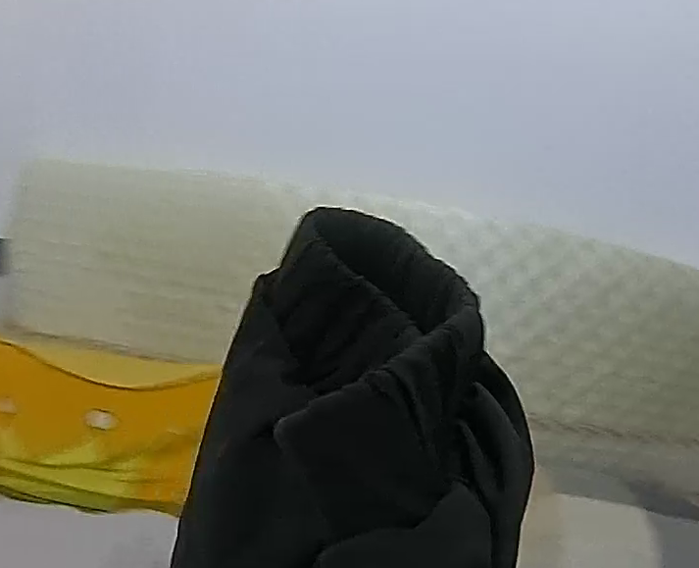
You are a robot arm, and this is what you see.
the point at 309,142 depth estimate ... 1.16 m
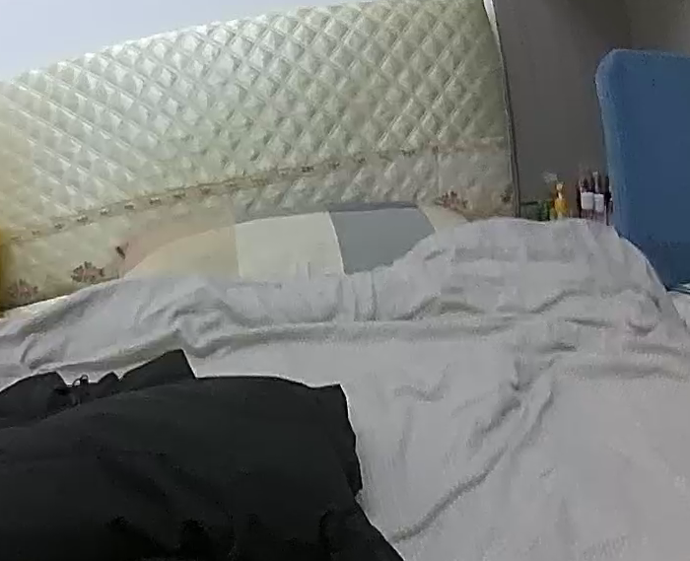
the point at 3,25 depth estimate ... 1.17 m
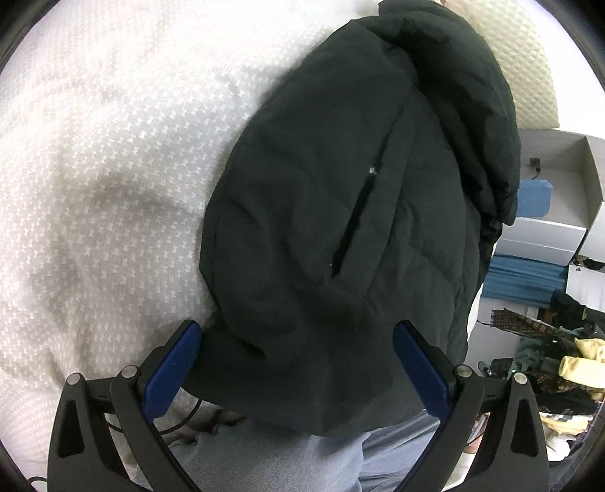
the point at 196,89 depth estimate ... 0.10 m
